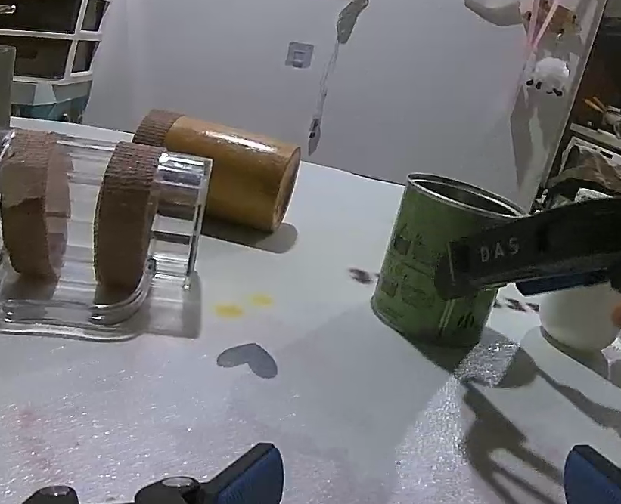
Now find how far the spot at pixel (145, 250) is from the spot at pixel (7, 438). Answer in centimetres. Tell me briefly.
The distance is about 11.8 centimeters.
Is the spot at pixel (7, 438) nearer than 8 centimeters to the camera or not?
nope
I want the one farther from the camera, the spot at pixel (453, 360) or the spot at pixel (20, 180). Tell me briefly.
The spot at pixel (453, 360) lies farther out.
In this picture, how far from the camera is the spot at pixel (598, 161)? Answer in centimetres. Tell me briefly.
128.3 centimeters.
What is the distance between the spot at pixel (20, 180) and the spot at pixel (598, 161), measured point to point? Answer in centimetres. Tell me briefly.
Just about 135.7 centimeters.
